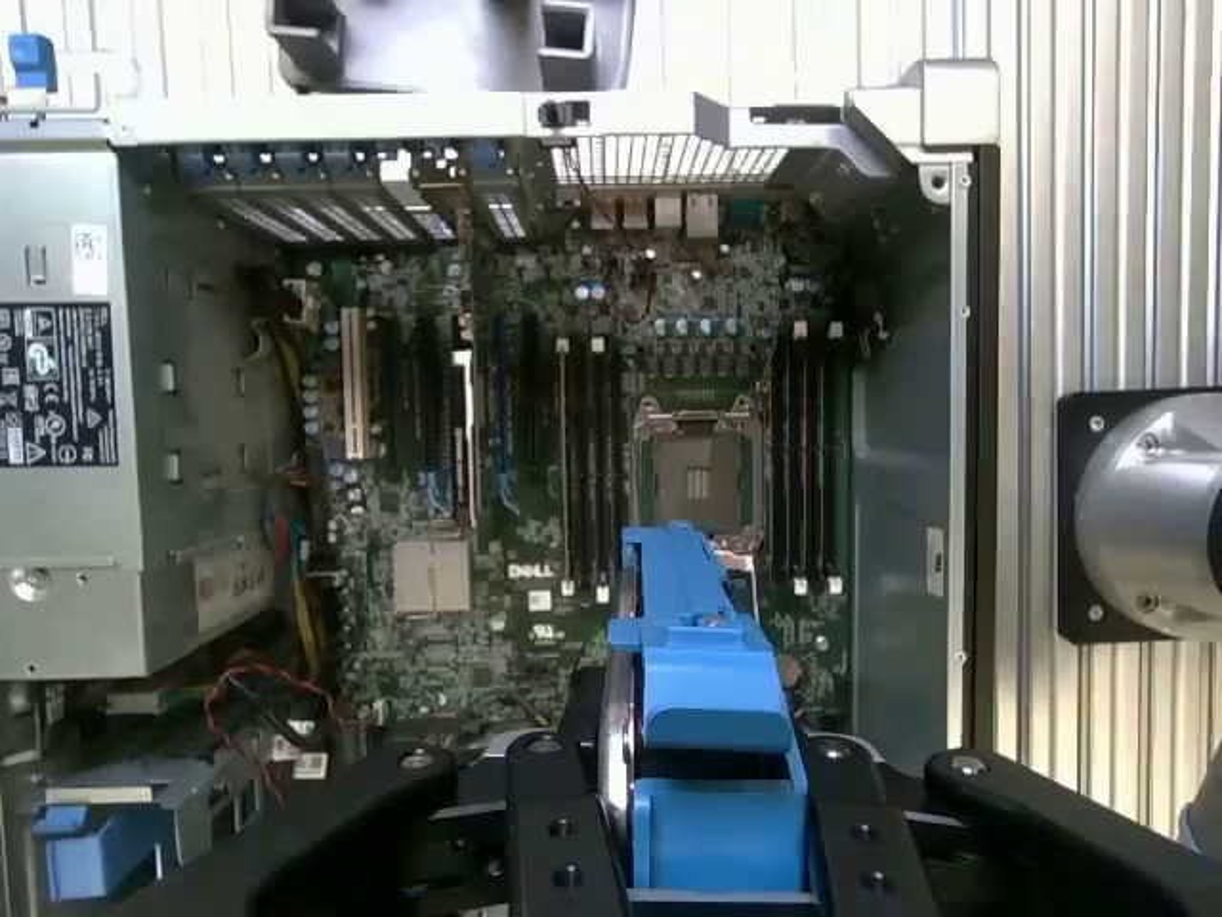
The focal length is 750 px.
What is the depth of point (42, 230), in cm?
28.5
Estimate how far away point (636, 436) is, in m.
0.445
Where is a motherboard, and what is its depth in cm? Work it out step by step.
Pixel: (510, 405)
Endpoints: (323, 508), (846, 459)
Apparent size = sqrt((846 - 323)^2 + (508 - 459)^2) = 525 px
Physical size ≈ 31.3 cm
Distance = focal length * physical size / apparent size = 750 * 31.3 / 525 = 44.7 cm
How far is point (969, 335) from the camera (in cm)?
29.9
